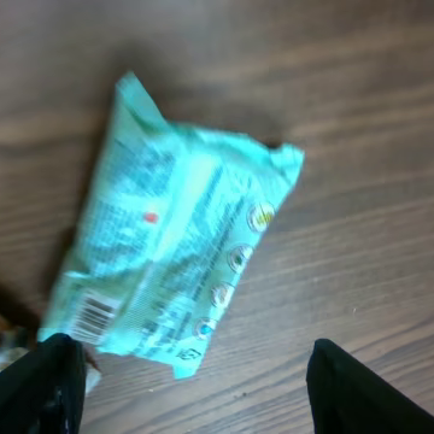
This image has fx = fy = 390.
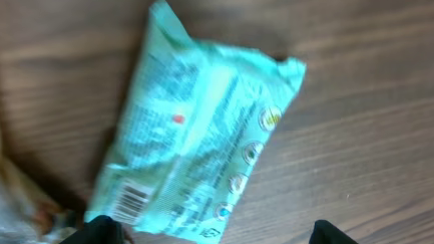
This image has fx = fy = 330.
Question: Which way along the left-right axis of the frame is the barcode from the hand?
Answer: Left.

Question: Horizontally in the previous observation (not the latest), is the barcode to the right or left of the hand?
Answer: Left.

